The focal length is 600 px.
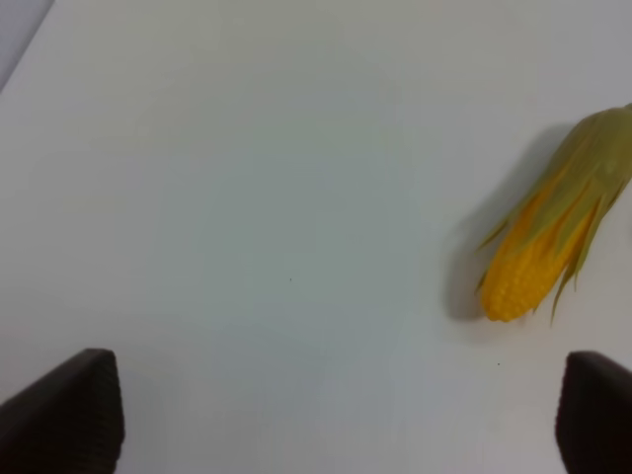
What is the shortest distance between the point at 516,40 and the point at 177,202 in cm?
30.0

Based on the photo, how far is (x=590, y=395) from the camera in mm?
110

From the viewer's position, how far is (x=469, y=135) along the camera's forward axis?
1.479ft

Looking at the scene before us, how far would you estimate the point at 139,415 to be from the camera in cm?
34.7

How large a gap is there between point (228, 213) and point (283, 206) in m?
0.039

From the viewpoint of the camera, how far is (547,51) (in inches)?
19.02

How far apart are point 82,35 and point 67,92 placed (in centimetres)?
6.1

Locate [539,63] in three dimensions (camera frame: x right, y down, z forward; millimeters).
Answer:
(173, -140, 478)

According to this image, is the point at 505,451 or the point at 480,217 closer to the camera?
the point at 505,451

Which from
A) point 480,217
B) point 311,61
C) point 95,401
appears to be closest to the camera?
point 95,401

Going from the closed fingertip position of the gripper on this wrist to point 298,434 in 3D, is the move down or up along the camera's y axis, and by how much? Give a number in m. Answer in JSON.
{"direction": "down", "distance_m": 0.081}

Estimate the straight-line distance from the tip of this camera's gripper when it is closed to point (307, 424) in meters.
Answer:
0.238

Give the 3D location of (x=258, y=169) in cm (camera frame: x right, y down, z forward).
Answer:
(-4.6, -5.2, 43.9)

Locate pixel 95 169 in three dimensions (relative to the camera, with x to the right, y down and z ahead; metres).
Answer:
(-0.163, -0.051, 0.436)

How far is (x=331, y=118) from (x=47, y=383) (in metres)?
0.379

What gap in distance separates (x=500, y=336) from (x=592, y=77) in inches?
9.06

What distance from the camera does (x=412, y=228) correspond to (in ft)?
1.372

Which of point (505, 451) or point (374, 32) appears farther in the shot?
point (374, 32)

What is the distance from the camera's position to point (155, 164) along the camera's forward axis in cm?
43.9

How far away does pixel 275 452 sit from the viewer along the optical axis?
340mm

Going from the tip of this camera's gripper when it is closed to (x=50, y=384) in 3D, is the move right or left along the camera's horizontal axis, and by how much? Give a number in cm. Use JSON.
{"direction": "left", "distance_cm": 4.9}

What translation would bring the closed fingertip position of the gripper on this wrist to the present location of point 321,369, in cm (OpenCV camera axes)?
(-0.3, 4.9, 24.2)

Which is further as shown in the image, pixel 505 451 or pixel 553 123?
pixel 553 123

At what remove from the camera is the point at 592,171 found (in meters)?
0.374

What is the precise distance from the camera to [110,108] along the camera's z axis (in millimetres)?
463

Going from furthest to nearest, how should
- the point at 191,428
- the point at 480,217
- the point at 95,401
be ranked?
the point at 480,217, the point at 191,428, the point at 95,401

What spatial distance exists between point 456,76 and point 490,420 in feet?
0.861
